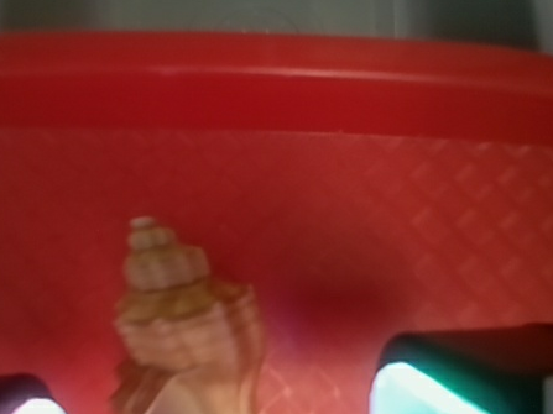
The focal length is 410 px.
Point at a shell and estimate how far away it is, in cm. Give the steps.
Location: (182, 378)
Opposite edges: (116, 389), (258, 376)
Apparent size = √((258 - 116)² + (389 - 376)²) = 143 px
Physical size ≈ 2.6 cm
Depth = focal length · physical size / apparent size = 410 · 2.6 / 143 = 7.5 cm
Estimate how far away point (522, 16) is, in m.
0.11
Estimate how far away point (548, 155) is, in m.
0.10
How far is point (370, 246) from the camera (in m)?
0.10
